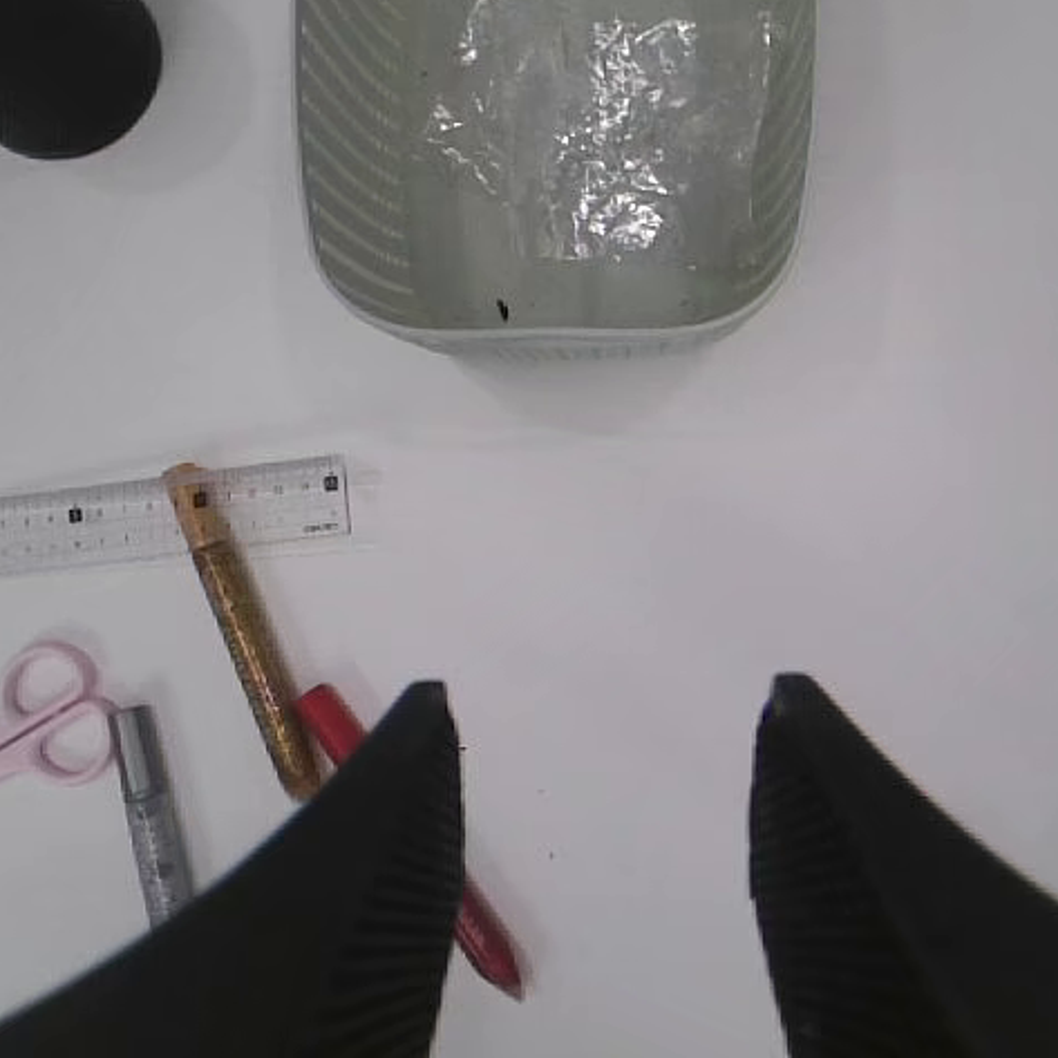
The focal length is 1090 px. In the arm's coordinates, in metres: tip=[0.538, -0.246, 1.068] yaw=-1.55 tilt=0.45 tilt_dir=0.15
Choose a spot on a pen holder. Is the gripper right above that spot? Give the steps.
Pen holder: at (48, 68)
Where the gripper would land: (633, 563)
Error right in the picture ≈ -0.196 m
Error up in the picture ≈ 0.171 m
Picture right, in the arm's axes = (cos(yaw), sin(yaw)) = (cos(-1.55), sin(-1.55)) = (0.021, -1.000)
Picture up, in the arm's axes = (-sin(yaw), cos(yaw)) = (1.000, 0.021)
Move = error right * picture right + error up * picture up = -0.196 * (0.021, -1.000) + 0.171 * (1.000, 0.021) = (0.167, 0.200) m
Goal = tip + move = (0.538, -0.246) + (0.167, 0.200) = (0.705, -0.046) m
Length of the move = sqrt(0.167^2 + 0.200^2) = 0.261 m
Lined up (within 0.02 m)? 0.261 >= 0.02, so no
